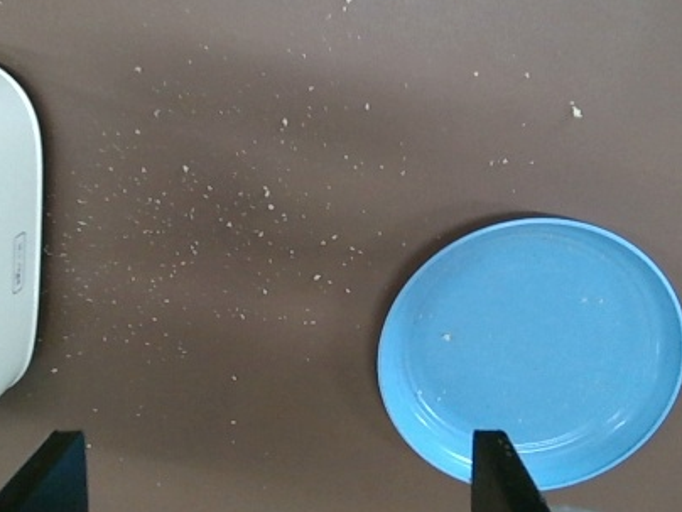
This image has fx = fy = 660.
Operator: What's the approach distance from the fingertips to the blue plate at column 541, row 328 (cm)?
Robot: Ignoring sideways offset, the blue plate at column 541, row 328 is ahead of the fingertips along the approach axis by 26.7cm.
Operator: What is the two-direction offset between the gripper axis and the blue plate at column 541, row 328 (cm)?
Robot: Aligning the claw with the blue plate at column 541, row 328 in the gripper frame takes 15.5cm to the right and 4.9cm down.
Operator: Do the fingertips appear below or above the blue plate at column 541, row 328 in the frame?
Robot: The fingertips appear below the blue plate at column 541, row 328 in the frame.
